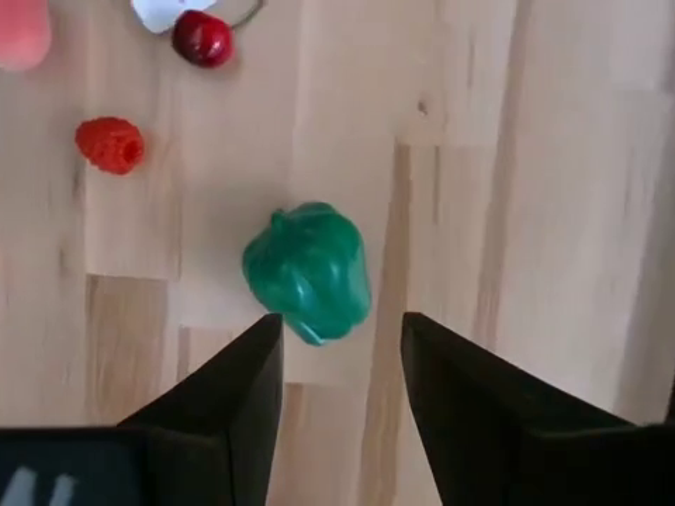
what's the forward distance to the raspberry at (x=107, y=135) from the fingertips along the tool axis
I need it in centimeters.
8.7 cm.
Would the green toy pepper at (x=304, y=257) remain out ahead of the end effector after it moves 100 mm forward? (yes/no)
no
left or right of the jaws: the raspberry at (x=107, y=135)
For the raspberry at (x=107, y=135), it's left.
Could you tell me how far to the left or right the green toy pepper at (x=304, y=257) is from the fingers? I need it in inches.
That's 0.4 in to the left.
